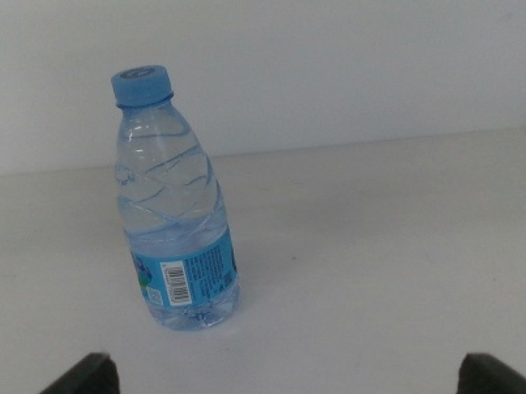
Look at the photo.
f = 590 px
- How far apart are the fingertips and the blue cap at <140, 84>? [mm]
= 236
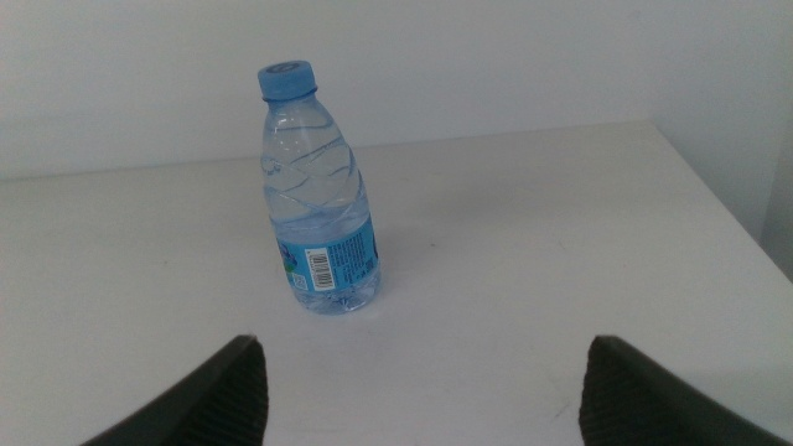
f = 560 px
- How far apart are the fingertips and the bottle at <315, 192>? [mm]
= 233
